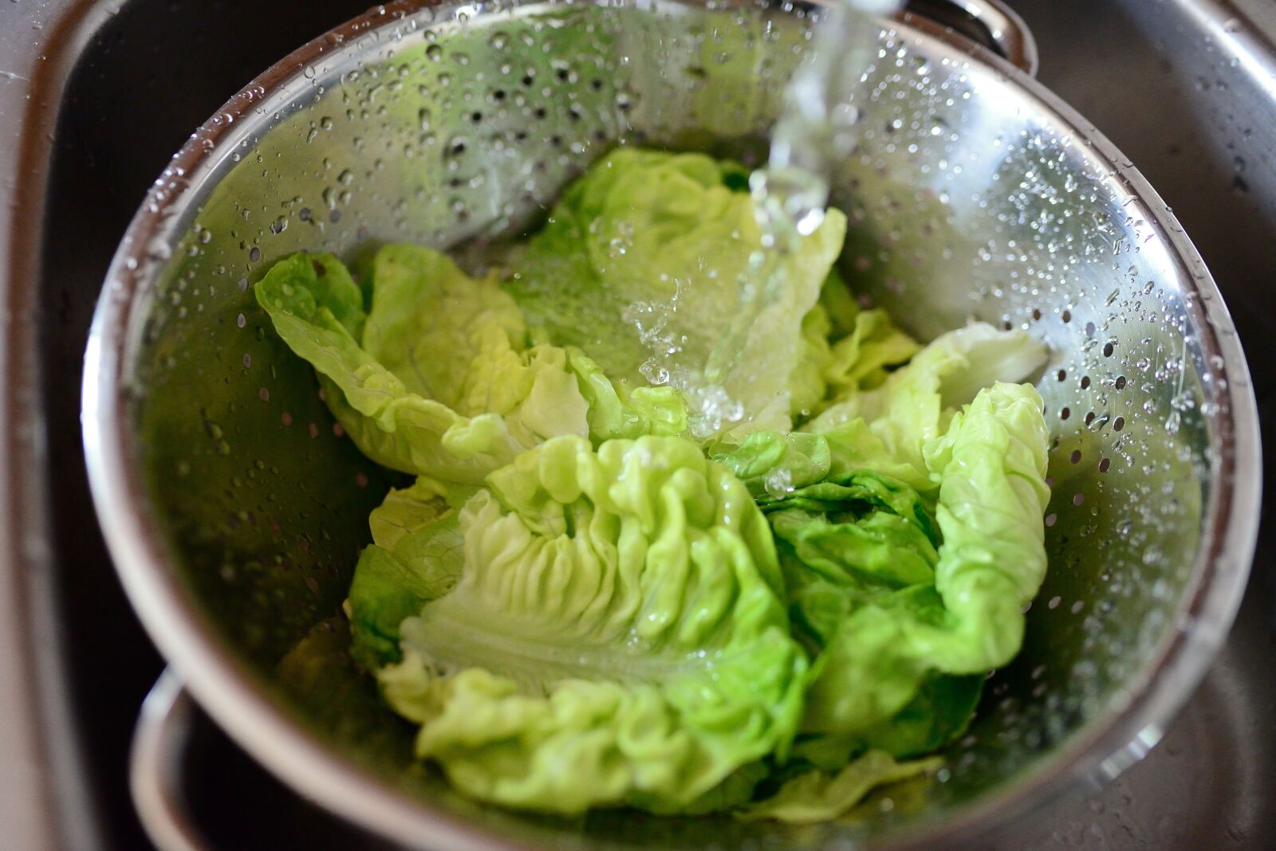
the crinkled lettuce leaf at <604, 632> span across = 9.0 centimeters
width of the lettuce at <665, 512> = 19.9 centimeters
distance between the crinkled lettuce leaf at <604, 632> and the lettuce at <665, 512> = 3.1 centimeters
